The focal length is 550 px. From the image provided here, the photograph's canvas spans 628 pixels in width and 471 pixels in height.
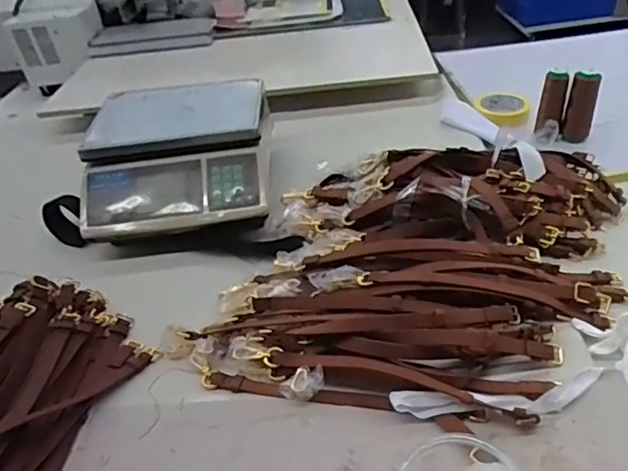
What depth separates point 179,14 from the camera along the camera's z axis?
1.824 m

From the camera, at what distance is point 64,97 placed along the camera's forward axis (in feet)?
4.414

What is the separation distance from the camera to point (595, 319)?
58.1 cm

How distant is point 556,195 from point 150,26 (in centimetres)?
138.8

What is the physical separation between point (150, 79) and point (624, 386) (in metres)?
1.299

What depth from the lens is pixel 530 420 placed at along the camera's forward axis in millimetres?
472

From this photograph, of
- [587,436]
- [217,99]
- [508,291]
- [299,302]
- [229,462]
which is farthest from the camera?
[217,99]

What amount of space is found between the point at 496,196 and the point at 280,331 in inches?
12.93

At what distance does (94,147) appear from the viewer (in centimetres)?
85.9

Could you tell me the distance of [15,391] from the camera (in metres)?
0.581

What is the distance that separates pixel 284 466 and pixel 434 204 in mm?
389

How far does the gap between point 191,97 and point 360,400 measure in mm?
652

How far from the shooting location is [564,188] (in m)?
0.713

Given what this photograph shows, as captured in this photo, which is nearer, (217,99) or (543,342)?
(543,342)

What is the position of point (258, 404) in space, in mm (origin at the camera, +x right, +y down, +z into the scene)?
(-56, 178, 560)

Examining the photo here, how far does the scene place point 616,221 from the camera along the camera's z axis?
74.8 centimetres

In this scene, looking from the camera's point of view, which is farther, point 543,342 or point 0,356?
point 0,356

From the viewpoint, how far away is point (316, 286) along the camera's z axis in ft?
2.141

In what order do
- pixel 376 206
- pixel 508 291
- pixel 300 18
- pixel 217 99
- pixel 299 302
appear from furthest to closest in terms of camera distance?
pixel 300 18 → pixel 217 99 → pixel 376 206 → pixel 299 302 → pixel 508 291

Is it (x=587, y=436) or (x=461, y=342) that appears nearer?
(x=587, y=436)

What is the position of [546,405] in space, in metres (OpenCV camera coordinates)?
(0.223, 0.163, 0.487)

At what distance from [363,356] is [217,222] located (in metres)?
0.327

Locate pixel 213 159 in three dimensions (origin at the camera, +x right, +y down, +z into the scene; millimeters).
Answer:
(-142, -105, 843)
